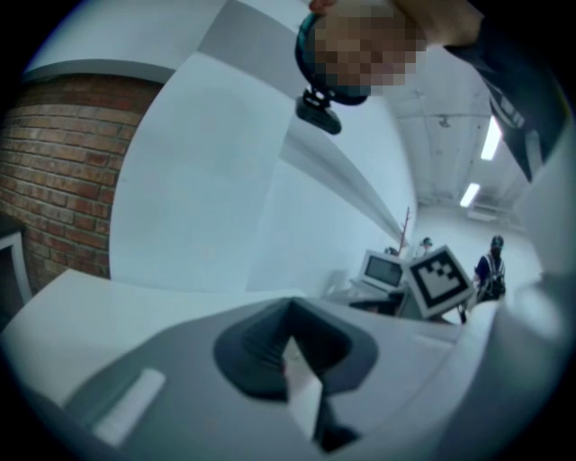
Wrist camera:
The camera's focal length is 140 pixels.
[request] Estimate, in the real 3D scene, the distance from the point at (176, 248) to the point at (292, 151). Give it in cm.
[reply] Approximately 62.3 cm.
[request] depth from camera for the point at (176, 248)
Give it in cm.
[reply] Looks like 28.5 cm.
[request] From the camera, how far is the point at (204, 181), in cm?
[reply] The depth is 29.7 cm.
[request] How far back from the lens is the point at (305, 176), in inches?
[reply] 27.2 in from the camera.
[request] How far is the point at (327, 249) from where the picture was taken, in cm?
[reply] About 92.8 cm.
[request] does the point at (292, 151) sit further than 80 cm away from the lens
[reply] No
